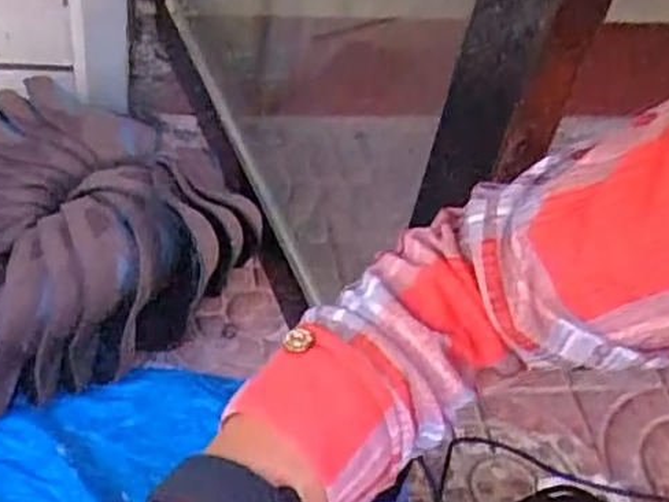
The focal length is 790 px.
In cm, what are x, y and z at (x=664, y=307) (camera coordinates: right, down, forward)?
(11.4, 1.9, 29.2)

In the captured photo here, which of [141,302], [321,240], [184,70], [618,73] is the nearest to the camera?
[618,73]

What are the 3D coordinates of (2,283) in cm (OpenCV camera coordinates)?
(-42.0, 4.1, 95.1)

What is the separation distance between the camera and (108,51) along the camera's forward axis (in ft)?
3.984

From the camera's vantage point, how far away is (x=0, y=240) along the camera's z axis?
0.897 metres

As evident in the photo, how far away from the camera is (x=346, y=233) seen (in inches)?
47.12

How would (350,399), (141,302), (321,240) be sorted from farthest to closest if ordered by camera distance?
(321,240) > (141,302) > (350,399)

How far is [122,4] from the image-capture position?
1169mm

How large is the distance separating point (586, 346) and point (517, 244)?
0.051 meters

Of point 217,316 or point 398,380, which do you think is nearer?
point 398,380

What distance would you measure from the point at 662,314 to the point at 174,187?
25.51 inches

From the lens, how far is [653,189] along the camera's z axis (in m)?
0.280

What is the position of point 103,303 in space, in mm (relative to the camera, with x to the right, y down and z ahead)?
(-260, 60, 861)

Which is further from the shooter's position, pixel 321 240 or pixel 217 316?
pixel 321 240

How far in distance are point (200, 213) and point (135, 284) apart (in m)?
0.110

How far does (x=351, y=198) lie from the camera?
129.0cm

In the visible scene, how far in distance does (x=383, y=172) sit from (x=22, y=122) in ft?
1.946

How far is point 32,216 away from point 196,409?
0.998ft

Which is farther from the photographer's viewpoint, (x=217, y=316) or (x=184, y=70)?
(x=184, y=70)

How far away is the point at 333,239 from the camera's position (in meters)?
1.182

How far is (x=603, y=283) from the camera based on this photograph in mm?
299

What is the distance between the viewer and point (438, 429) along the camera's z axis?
0.338m

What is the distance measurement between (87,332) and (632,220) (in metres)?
0.706
